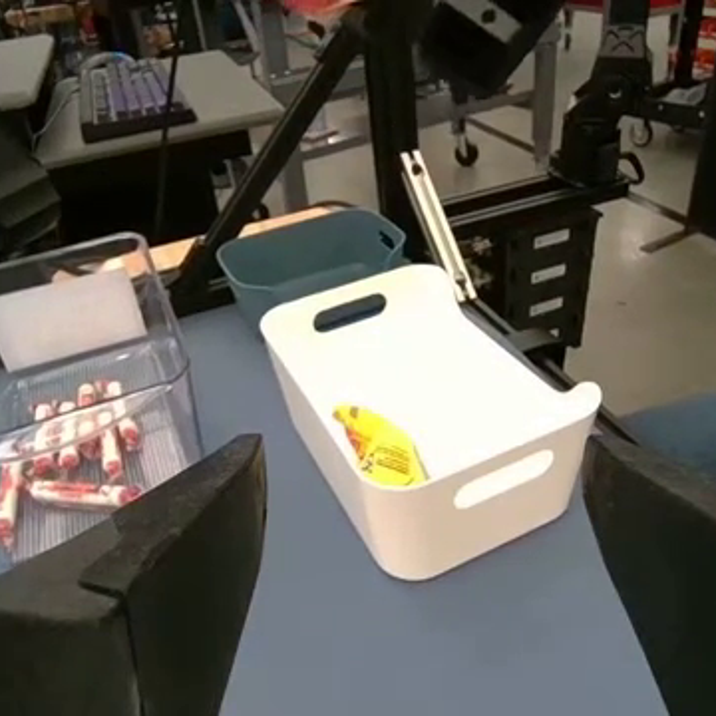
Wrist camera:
The fingertips lie closer to one of the yellow packet located at (388, 460) and the white plastic bin located at (378, 349): the yellow packet.
